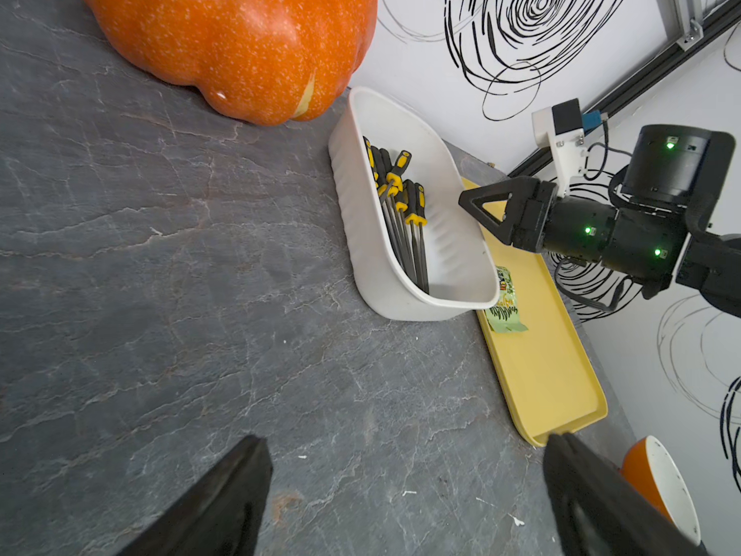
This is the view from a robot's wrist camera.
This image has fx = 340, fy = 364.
Query: From fingertips to the yellow tray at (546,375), what's the distance? In cm, please. Round it. Answer in JSON.
Result: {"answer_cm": 44}
Query: How far ahead of your fingertips is the green packet, counting only the way the gripper faces? In cm, please. Round it. Answer in JSON.
Result: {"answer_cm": 32}
Query: distance gripper fingertips→the white storage box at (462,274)? In cm, please. Round it. Answer in JSON.
Result: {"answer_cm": 31}
